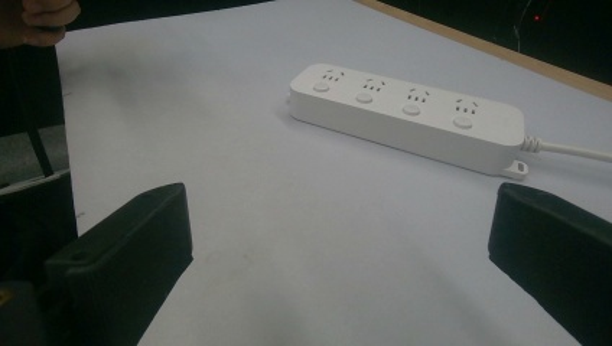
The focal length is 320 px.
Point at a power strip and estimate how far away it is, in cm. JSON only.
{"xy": [459, 129], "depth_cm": 24.6}
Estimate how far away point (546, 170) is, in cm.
25.8
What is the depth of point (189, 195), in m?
0.231
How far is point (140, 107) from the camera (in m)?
0.316
